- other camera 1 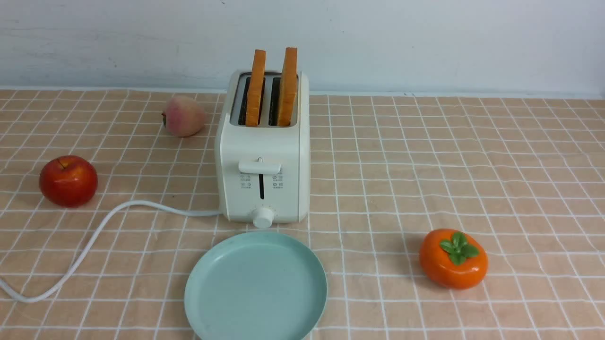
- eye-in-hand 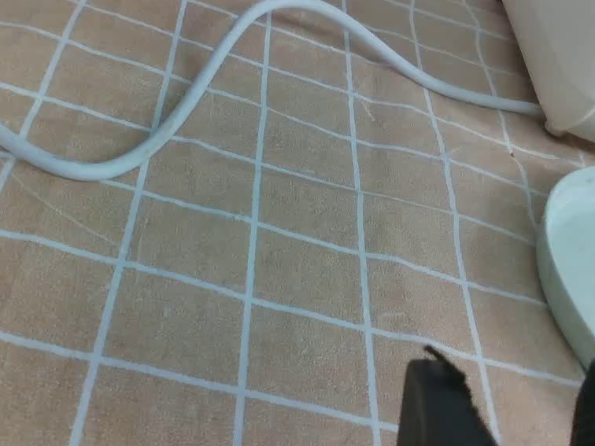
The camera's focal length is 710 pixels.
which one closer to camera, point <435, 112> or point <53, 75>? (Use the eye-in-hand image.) point <53, 75>
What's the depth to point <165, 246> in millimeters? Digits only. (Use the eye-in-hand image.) 254
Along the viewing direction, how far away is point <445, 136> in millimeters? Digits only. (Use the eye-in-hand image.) 390
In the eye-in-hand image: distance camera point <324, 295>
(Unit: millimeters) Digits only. 274
